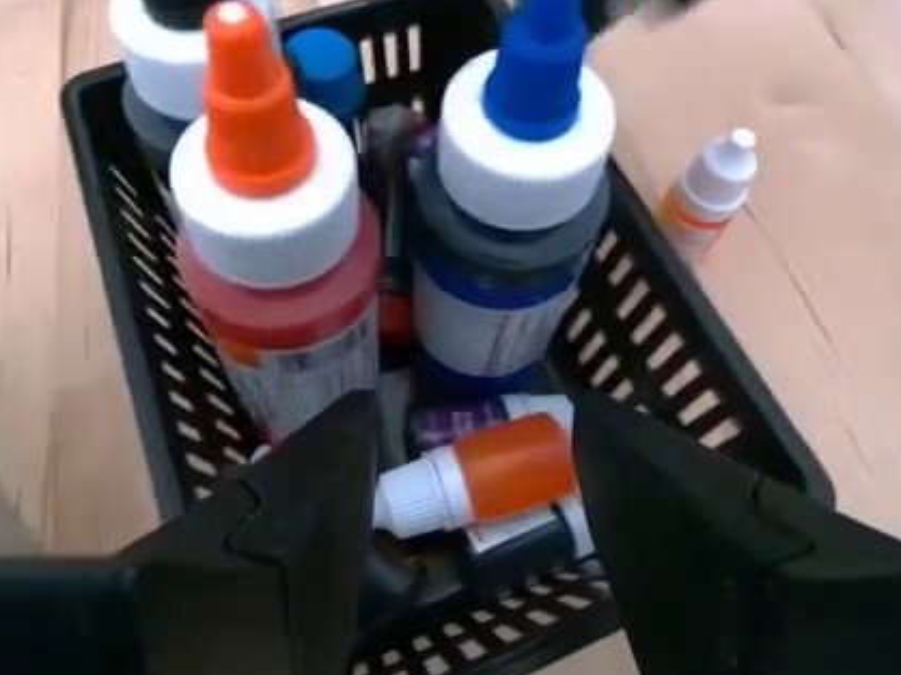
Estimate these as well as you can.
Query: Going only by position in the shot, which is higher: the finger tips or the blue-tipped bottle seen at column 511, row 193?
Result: the blue-tipped bottle seen at column 511, row 193
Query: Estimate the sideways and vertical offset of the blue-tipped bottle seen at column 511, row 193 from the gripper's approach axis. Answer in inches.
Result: right by 0.2, then up by 1.4
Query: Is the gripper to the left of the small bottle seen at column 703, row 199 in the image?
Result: yep
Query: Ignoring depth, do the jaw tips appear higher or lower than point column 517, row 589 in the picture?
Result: higher
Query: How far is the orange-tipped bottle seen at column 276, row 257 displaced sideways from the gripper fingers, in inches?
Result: left by 1.2
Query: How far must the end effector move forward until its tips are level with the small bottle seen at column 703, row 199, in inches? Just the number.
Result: 3.4
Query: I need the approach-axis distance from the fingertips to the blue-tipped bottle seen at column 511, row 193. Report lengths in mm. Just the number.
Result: 8
